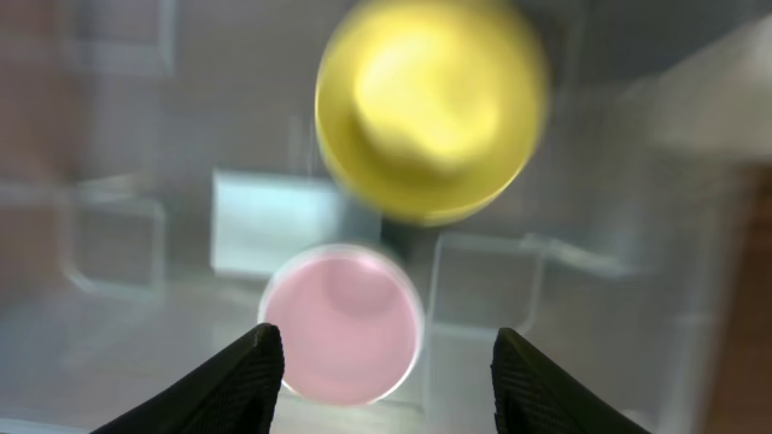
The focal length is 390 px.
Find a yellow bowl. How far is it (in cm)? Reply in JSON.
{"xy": [432, 77], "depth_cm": 24.0}
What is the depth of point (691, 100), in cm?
26.5
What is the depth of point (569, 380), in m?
0.07
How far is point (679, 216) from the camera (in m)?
0.27
